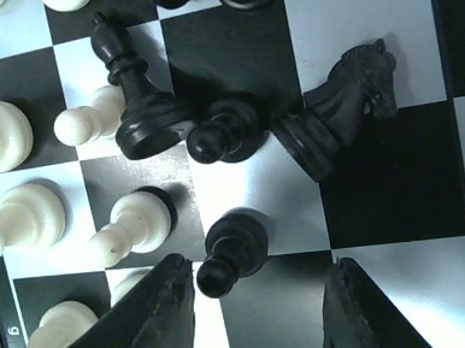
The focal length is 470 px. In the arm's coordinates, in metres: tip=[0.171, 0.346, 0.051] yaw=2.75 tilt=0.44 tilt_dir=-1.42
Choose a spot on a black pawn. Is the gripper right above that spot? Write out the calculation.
Black pawn: at (230, 255)
Going straight down, the gripper lands at: (286, 236)
Offset right in the picture ≈ -0.010 m
Offset up in the picture ≈ -0.001 m
Picture right, in the arm's axes = (cos(yaw), sin(yaw)) = (cos(2.75), sin(2.75)) = (-0.924, 0.382)
Picture up, in the arm's axes = (-sin(yaw), cos(yaw)) = (-0.382, -0.924)
Move = offset right × picture right + offset up × picture up = -0.010 × (-0.924, 0.382) + (-0.001) × (-0.382, -0.924) = (0.010, -0.003) m
Target = tip + move = (0.171, 0.346) + (0.010, -0.003) = (0.181, 0.343) m
Distance to move = √(0.010² + (-0.003)²) = 0.010 m
Lined up (within 0.02 m)? 0.010 < 0.02, so yes
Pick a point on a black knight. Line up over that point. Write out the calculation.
Black knight: at (345, 111)
Going straight down, the gripper lands at: (286, 236)
Offset right in the picture ≈ 0.015 m
Offset up in the picture ≈ 0.032 m
Picture right, in the arm's axes = (cos(yaw), sin(yaw)) = (cos(2.75), sin(2.75)) = (-0.924, 0.382)
Picture up, in the arm's axes = (-sin(yaw), cos(yaw)) = (-0.382, -0.924)
Move = offset right × picture right + offset up × picture up = 0.015 × (-0.924, 0.382) + 0.032 × (-0.382, -0.924) = (-0.026, -0.024) m
Target = tip + move = (0.171, 0.346) + (-0.026, -0.024) = (0.145, 0.322) m
Distance to move = √((-0.026)² + (-0.024)²) = 0.035 m
Lined up before the move (within 0.02 m)? 0.035 ≥ 0.02, so no
